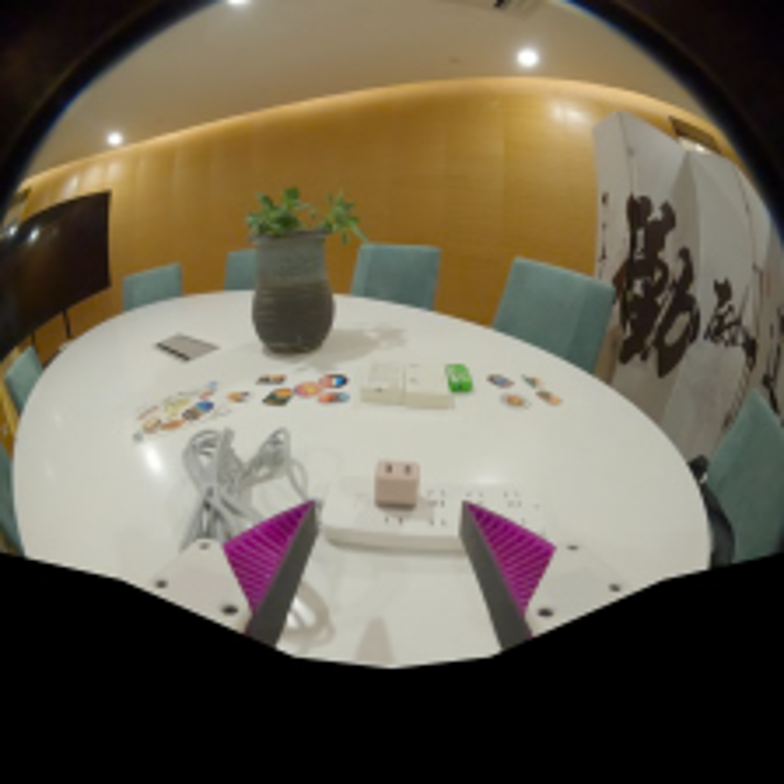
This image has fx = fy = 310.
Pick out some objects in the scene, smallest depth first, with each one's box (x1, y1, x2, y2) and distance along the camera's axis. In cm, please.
- grey cable: [182, 427, 308, 550], 26.2 cm
- white power strip: [322, 476, 546, 550], 27.9 cm
- green plant: [245, 186, 368, 245], 51.2 cm
- white box: [402, 364, 455, 410], 51.8 cm
- grey ceramic vase: [252, 231, 332, 354], 60.9 cm
- grey notebook: [154, 336, 217, 360], 71.0 cm
- teal chair: [494, 259, 612, 374], 100.1 cm
- teal chair: [350, 245, 441, 308], 145.7 cm
- teal chair: [122, 262, 182, 312], 145.8 cm
- teal chair: [224, 248, 256, 290], 163.1 cm

